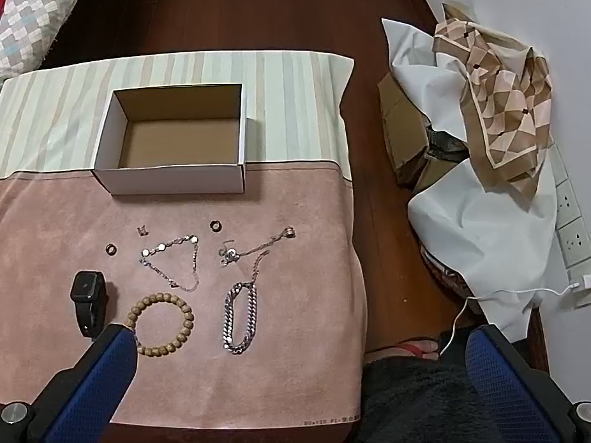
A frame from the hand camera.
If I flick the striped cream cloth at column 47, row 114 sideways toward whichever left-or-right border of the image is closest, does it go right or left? left
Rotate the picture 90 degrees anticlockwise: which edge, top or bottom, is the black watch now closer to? bottom
